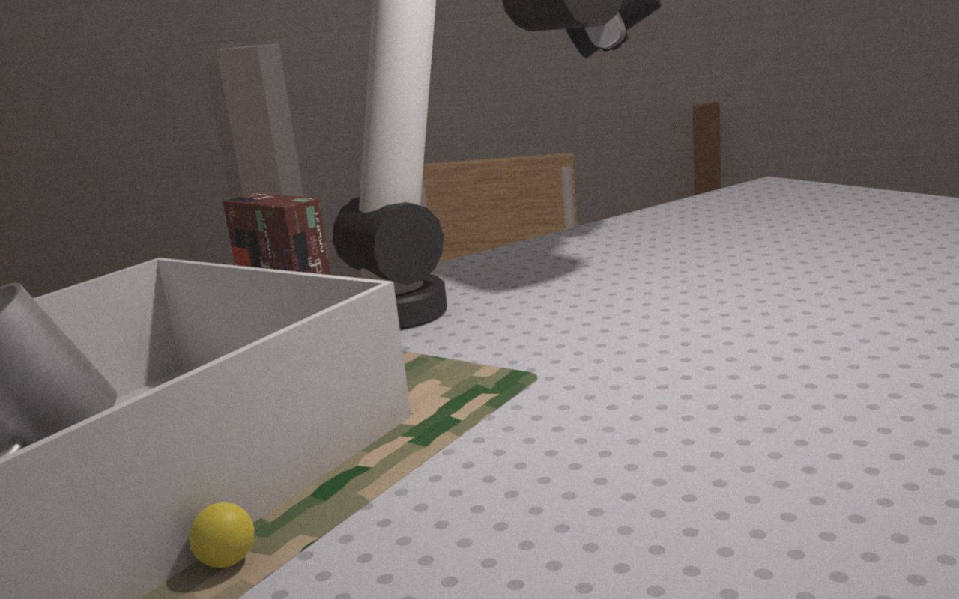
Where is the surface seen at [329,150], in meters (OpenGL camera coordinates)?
(-0.658, 0.651, -3.871)

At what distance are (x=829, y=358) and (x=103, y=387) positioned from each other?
58.9 centimetres

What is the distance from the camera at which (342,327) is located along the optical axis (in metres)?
0.667

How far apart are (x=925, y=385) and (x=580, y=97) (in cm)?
304.3

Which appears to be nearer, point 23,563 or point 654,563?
point 23,563

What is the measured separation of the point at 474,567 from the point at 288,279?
1.116 ft

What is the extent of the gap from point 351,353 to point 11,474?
26.5cm

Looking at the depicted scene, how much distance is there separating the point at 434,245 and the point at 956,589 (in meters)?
0.622

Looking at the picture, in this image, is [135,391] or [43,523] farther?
[135,391]

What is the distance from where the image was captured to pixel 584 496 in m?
0.600

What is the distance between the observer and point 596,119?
363.5cm

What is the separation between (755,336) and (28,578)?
638 millimetres

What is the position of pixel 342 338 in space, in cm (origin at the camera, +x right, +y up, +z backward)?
(-10.3, -3.0, -66.9)

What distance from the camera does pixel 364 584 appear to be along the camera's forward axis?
530mm

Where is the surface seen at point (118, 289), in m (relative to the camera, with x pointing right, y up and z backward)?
(-0.341, 0.010, -0.837)

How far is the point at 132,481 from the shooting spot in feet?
1.727

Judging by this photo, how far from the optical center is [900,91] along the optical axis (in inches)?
134.19

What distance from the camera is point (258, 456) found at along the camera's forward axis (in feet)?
1.997

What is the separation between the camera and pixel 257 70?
3.103m

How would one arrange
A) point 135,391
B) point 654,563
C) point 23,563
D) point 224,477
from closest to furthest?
point 23,563, point 654,563, point 224,477, point 135,391

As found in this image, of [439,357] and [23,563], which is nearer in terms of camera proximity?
[23,563]

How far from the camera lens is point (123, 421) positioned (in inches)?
20.39

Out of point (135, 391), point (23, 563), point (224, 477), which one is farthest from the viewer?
point (135, 391)
